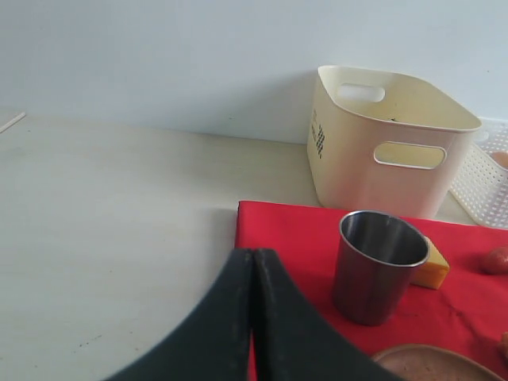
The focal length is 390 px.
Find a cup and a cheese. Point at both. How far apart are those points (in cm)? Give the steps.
Cup: pixel (382, 249), depth ~ 36.5 cm
Cheese: pixel (429, 275), depth ~ 39.0 cm
Gap across the image ~ 6.3 cm
Depth gap = 39.0 - 36.5 = 2.5 cm
Total distance = sqrt(gap across the image**2 + depth gap**2) = sqrt(6.3**2 + 2.5**2) = 6.8 cm
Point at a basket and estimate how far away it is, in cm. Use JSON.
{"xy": [390, 138], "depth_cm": 44.0}
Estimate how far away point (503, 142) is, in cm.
67.9
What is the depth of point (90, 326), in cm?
33.6
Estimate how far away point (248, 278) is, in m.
0.096
